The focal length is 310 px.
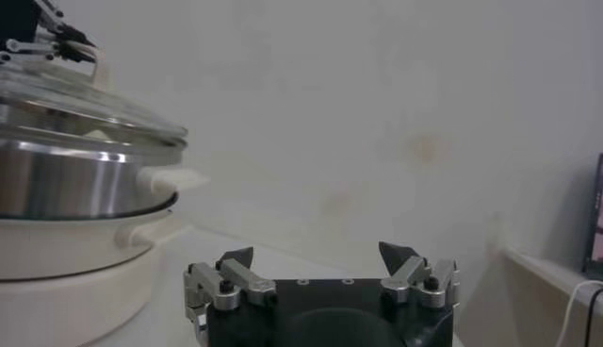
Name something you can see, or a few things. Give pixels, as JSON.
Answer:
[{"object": "clear glass cover", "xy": [86, 104]}]

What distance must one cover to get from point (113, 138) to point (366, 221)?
21.48 inches

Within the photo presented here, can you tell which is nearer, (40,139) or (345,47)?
(40,139)

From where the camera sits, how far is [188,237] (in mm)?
656

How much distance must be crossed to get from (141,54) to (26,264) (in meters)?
0.56

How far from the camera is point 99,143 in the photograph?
0.898 ft

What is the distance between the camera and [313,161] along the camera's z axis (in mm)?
701

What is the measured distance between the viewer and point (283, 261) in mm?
660

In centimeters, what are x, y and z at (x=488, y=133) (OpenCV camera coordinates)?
(40.5, -10.0, 67.6)

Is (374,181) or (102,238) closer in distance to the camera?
(102,238)

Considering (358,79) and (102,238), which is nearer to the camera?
(102,238)

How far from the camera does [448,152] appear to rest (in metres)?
0.69

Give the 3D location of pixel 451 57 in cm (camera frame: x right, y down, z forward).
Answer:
(31.7, -26.1, 65.9)

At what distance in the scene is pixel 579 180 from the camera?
68.1 cm

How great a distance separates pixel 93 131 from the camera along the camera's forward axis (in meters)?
0.28

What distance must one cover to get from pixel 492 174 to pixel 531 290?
0.928ft

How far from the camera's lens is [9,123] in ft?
0.77

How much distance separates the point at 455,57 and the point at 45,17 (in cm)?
68.7
